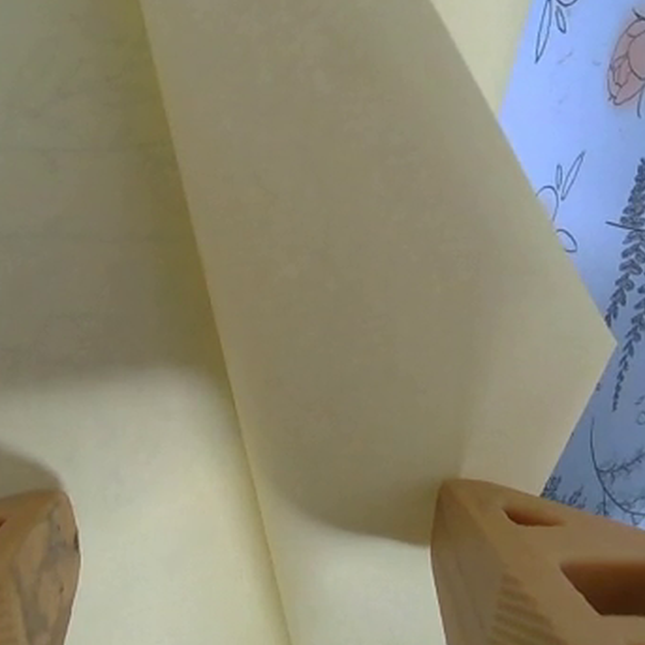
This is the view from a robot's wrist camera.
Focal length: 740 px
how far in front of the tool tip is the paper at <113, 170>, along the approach 0.3 inches
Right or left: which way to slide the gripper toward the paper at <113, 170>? Left
